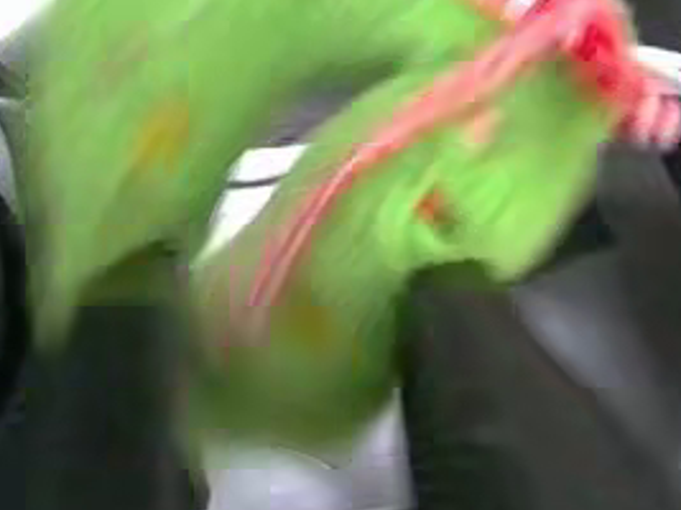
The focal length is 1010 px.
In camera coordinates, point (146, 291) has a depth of 8.7 centimeters.
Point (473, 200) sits 9.6 centimeters from the camera.
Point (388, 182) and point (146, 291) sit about 2.4 centimeters from each other.
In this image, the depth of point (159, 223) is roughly 10.3 centimeters.
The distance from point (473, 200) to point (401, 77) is 1.4 centimeters.
